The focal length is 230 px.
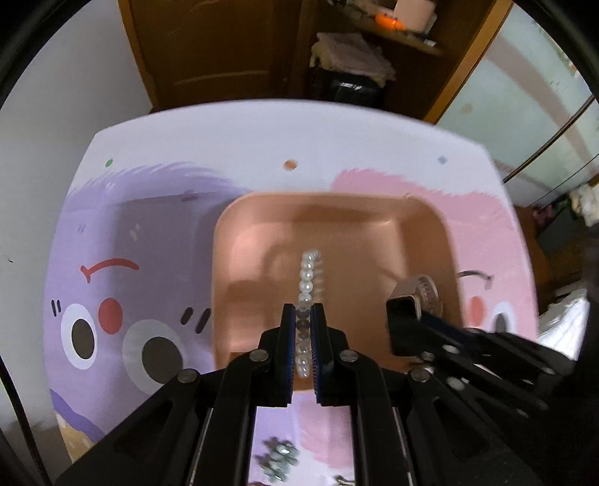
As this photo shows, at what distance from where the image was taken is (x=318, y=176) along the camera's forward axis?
0.213 meters

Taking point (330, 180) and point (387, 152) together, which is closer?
point (330, 180)

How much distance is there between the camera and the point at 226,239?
6.43 inches

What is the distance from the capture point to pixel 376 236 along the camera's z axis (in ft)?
0.648

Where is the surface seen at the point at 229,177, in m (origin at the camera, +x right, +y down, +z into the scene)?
(-0.065, -0.072, 0.203)

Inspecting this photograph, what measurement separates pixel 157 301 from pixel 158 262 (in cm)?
3.4

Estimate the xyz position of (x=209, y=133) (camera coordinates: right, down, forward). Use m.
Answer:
(-0.098, -0.134, 0.218)

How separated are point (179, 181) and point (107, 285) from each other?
12.3cm

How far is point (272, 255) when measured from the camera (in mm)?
182

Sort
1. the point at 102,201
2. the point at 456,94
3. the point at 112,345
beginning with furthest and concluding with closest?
the point at 456,94 > the point at 102,201 > the point at 112,345

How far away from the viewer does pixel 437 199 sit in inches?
8.88

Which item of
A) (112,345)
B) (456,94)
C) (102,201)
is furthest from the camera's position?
(456,94)

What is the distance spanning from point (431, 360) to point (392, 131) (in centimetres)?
27.0

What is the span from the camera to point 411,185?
226 millimetres

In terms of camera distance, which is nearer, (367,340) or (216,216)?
(367,340)

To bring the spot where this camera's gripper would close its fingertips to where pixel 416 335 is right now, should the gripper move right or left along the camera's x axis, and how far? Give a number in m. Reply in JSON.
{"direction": "right", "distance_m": 0.063}

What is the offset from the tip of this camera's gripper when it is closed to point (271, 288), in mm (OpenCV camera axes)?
(-20, -8, 43)

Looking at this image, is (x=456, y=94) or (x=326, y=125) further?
(x=456, y=94)

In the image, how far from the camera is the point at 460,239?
0.213 m

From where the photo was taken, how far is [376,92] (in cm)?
71.2

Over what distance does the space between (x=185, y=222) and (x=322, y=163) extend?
0.142m

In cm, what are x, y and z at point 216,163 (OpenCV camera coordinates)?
(-8.0, -8.9, 20.6)

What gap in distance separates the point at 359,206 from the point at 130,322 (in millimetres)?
213

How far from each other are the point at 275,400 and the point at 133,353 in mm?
157

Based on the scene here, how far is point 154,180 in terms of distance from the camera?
0.194m

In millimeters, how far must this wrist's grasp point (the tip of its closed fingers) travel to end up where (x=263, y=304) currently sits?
47

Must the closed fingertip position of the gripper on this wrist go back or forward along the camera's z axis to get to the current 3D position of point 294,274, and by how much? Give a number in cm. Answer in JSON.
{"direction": "forward", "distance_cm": 4.9}
